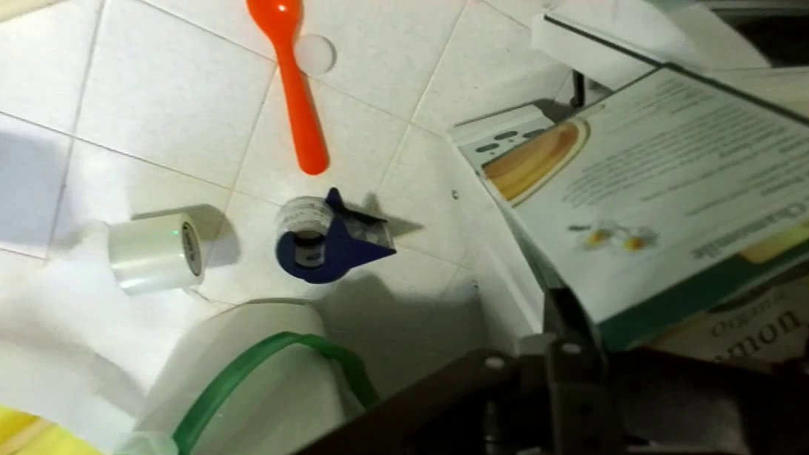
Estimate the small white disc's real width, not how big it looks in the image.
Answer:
29 mm.
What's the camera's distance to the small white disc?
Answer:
401 mm.
